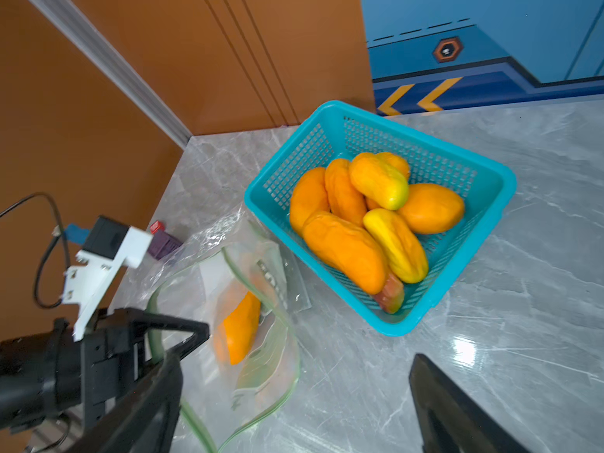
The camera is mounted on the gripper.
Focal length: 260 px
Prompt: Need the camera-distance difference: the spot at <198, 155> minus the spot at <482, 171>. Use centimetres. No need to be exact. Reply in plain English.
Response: That's about 41 cm.

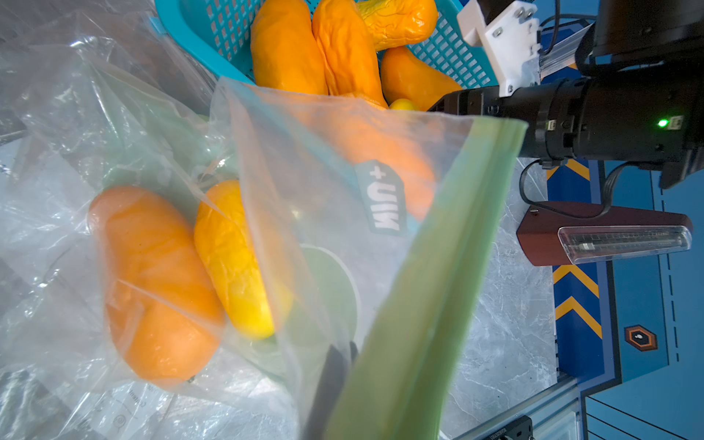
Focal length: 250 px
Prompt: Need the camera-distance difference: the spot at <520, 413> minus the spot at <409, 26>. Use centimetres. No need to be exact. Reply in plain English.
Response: That's about 19 cm.

